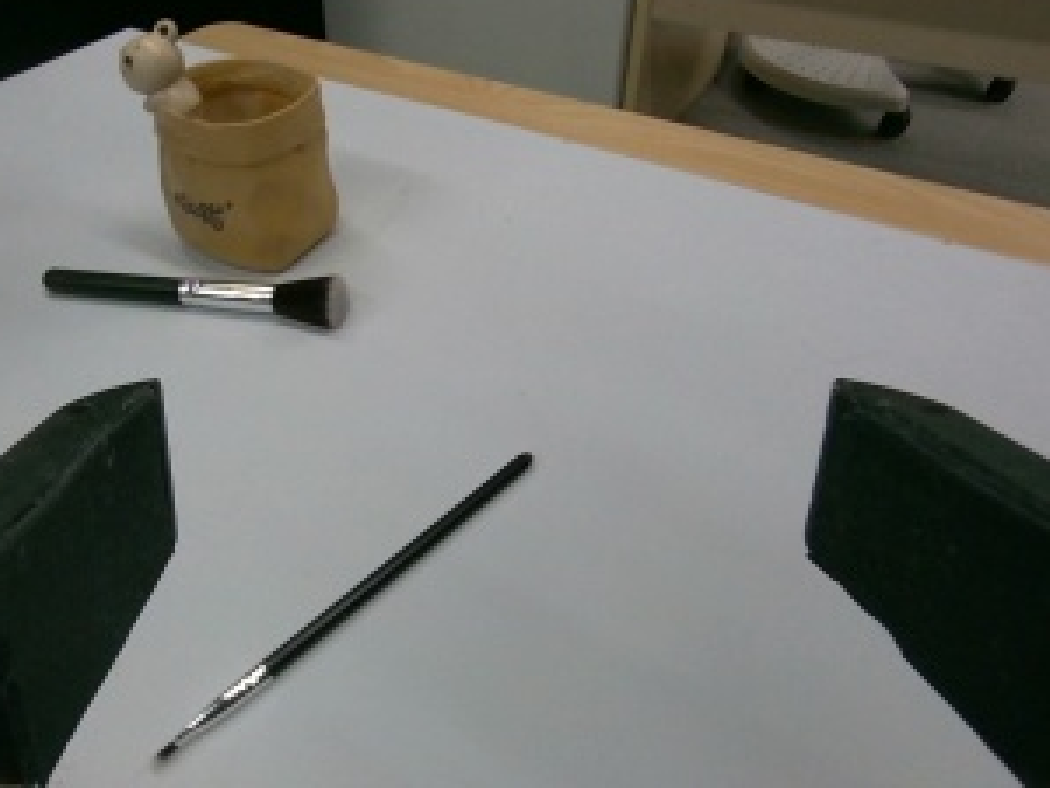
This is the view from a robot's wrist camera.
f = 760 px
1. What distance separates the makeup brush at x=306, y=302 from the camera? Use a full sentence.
Seen from the camera, the makeup brush at x=306, y=302 lies at a depth of 32.6cm.
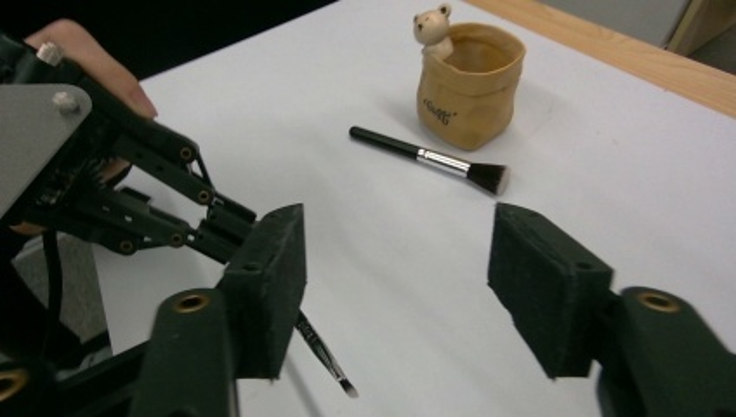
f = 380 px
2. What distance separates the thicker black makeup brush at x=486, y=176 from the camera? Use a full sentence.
Seen from the camera, the thicker black makeup brush at x=486, y=176 lies at a depth of 29.1cm.
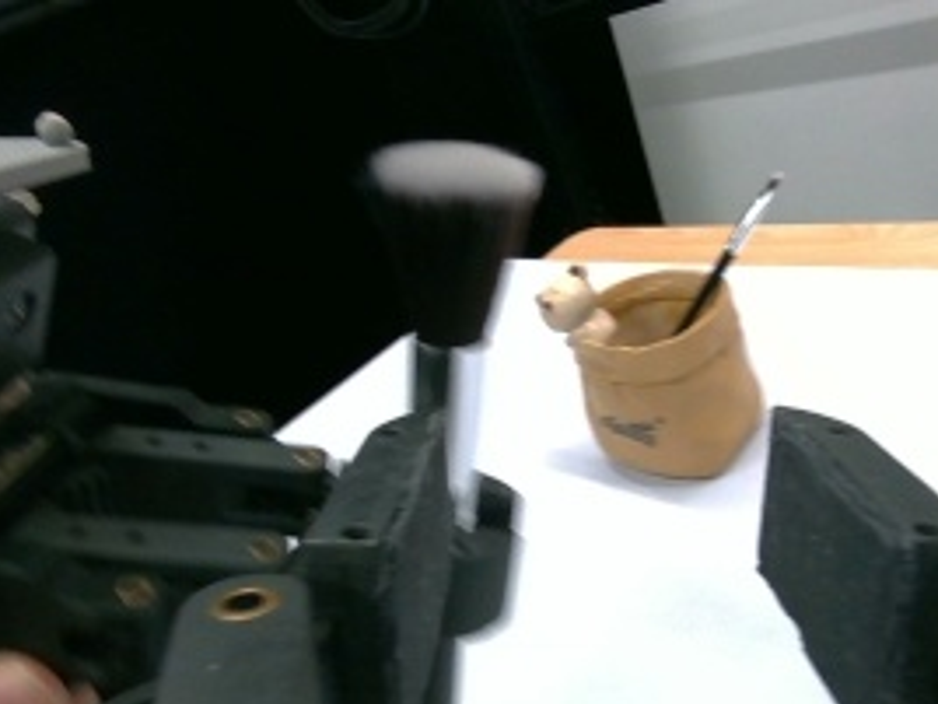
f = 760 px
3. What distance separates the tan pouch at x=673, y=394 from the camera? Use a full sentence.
Seen from the camera, the tan pouch at x=673, y=394 lies at a depth of 32.7cm.
